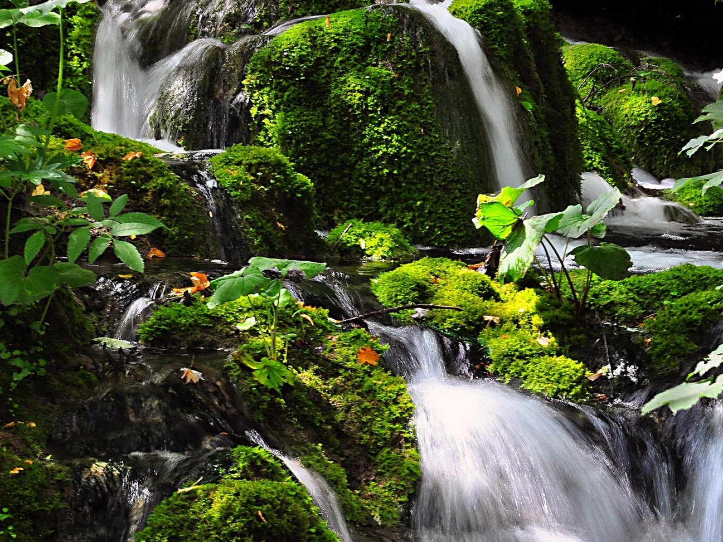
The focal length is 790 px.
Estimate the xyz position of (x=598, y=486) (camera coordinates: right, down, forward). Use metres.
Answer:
(1.06, 0.96, 3.54)

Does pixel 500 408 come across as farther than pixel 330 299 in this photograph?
No

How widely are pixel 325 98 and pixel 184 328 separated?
3.88 meters

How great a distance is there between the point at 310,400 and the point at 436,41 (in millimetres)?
4612

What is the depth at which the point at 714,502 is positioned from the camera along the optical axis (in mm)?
3541

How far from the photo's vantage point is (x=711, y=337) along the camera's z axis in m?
4.21

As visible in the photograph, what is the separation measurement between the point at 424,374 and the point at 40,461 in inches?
80.0

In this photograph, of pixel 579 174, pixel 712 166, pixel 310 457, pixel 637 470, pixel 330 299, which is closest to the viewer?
pixel 310 457

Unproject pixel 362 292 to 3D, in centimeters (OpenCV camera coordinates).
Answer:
(0, 13, 478)

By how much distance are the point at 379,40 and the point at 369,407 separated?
4.41m

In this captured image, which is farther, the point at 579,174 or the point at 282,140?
the point at 579,174

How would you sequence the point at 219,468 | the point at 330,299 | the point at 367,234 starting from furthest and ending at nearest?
the point at 367,234
the point at 330,299
the point at 219,468

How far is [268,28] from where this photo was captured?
8.05 m

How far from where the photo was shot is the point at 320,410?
339 cm

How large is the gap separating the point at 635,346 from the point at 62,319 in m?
2.92

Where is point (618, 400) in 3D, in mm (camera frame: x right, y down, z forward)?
(1326, 666, 4066)

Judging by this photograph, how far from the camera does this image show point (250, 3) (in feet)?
26.9

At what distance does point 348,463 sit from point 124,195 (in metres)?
1.48

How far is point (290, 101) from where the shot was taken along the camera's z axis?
6807mm

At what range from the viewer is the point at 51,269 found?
101 inches

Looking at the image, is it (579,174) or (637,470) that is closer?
(637,470)

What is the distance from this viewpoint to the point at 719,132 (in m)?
1.80

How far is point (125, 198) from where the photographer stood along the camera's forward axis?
2.54 metres
